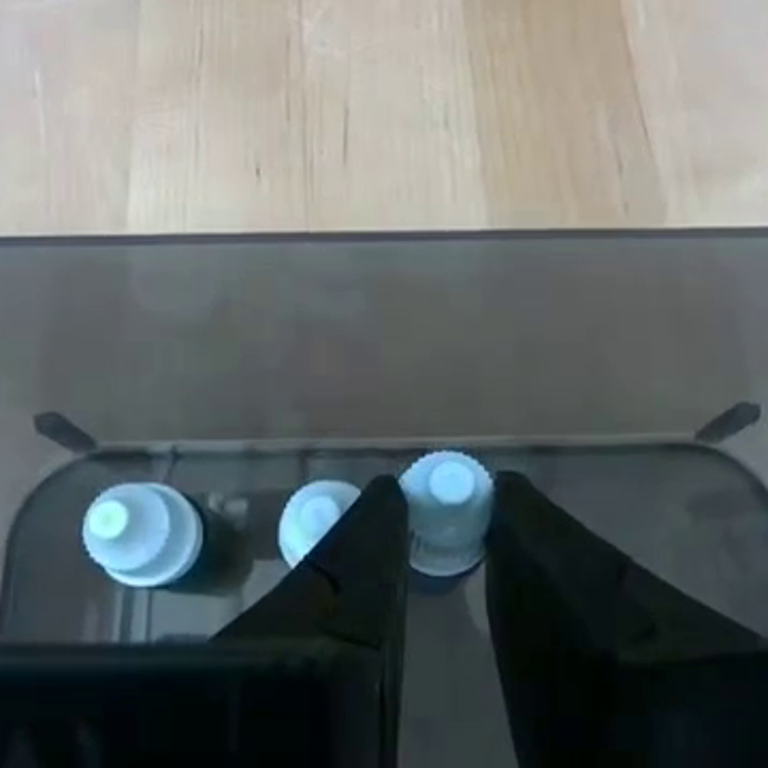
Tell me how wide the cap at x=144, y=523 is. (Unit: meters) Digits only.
0.019
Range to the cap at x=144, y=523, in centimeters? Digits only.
11.7
